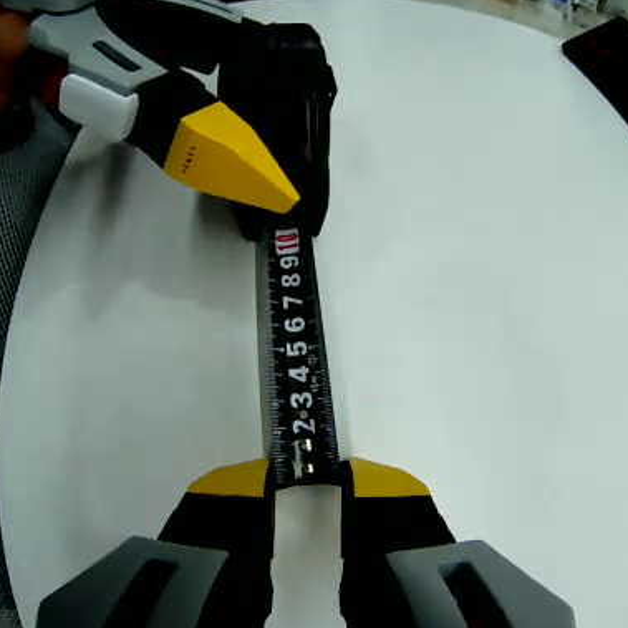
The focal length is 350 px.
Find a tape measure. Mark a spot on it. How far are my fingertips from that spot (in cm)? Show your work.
Where the fingertips would meet: pixel (318, 448), depth ~ 12.5 cm
Tape measure: pixel (295, 373), depth ~ 11.8 cm
Forward = object depth - fingertip depth = 11.8 - 12.5 = -0.7 cm
Right of the fingertips ~ -0.8 cm
Down from the fingertips ~ -3.2 cm
Total distance = sqrt(forward**2 + right**2 + down**2) = sqrt((-0.7)**2 + (-0.8)**2 + (-3.2)**2) = 3.4 cm
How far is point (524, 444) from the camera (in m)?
0.123
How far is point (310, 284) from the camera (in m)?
0.134
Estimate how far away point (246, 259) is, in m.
0.164
